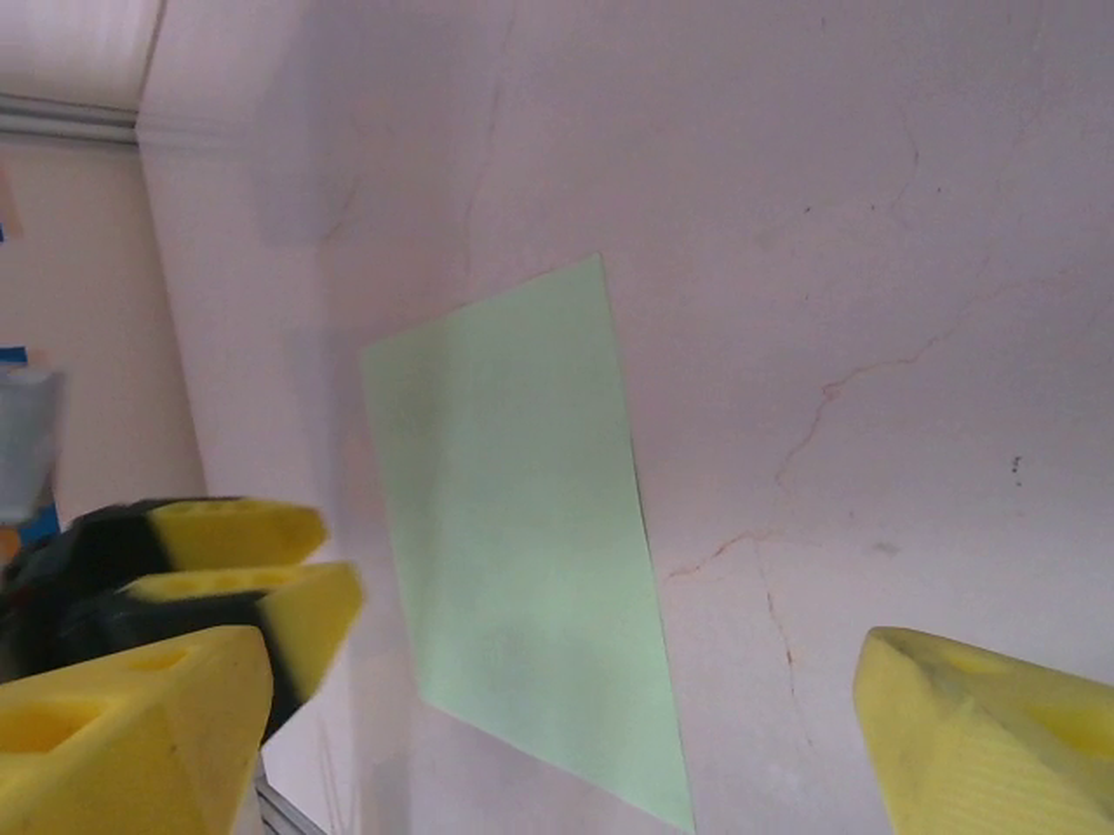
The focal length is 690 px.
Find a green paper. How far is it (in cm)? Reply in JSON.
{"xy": [496, 407], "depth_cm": 27.9}
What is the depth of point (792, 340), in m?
0.174
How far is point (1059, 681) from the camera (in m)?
0.075
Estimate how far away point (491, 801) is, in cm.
33.1
